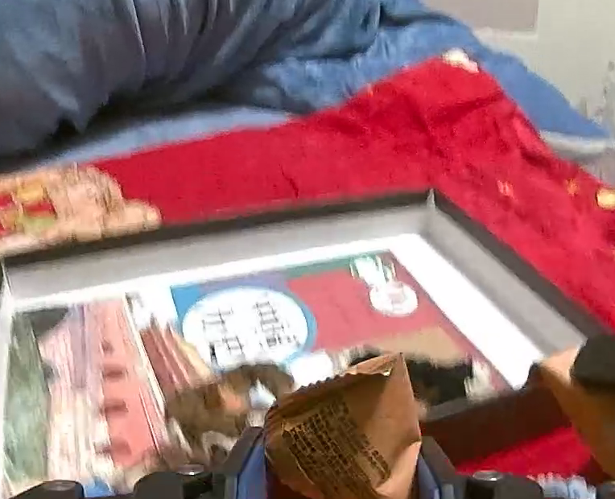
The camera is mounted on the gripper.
The camera's distance to the surface at column 139, row 385 comes out to 30.6 centimeters.
The camera's distance to the surface at column 199, row 26 comes out to 71.0 centimeters.
The camera's distance to the surface at column 493, row 176 comes out to 57.4 centimeters.
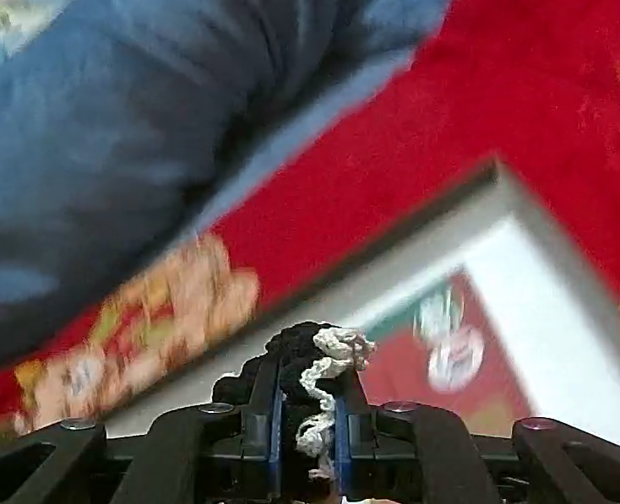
The camera's distance to the surface at column 388, row 81 comes out to 61.0 centimeters.
The camera's distance to the surface at column 19, row 58 comes out to 61.2 centimeters.
The camera's distance to the surface at column 432, row 89 comes out to 54.8 centimeters.
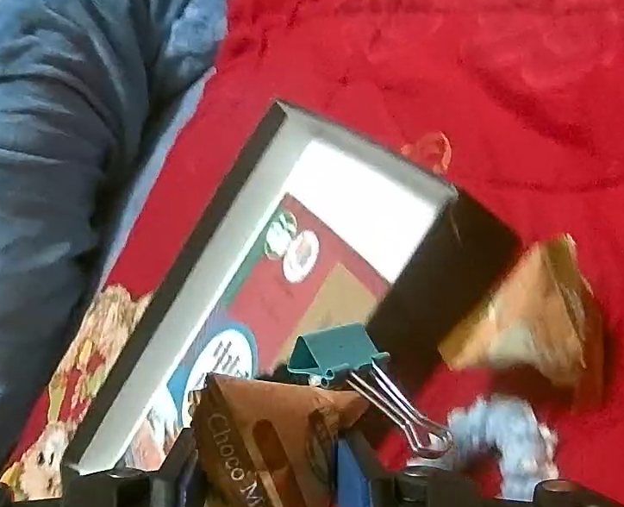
The camera's distance to the surface at column 459, row 239 comes out to 23.7 centimeters.
The camera's distance to the surface at column 588, row 111 comes out to 24.4 centimeters.
The camera's distance to the surface at column 325, row 309 comes out to 33.0 centimeters.
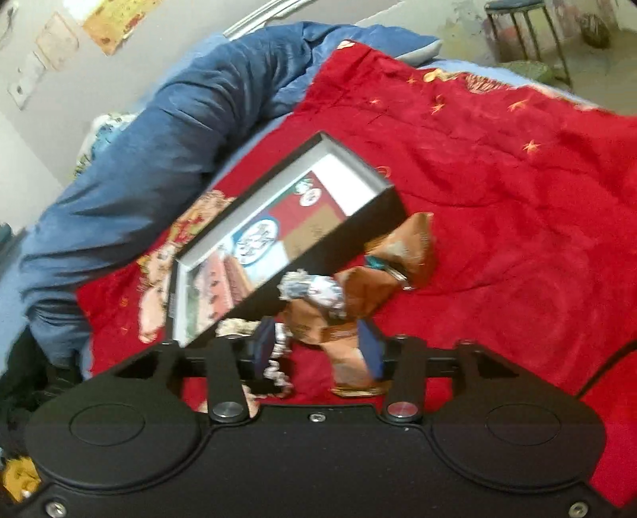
The camera's distance to the surface at column 233, row 309 comes out to 28.0 centimeters.
The camera's distance to the surface at column 249, row 283 comes out to 35.3 centimeters.
The camera's distance to the surface at column 450, row 246 comes out to 22.9 centimeters.
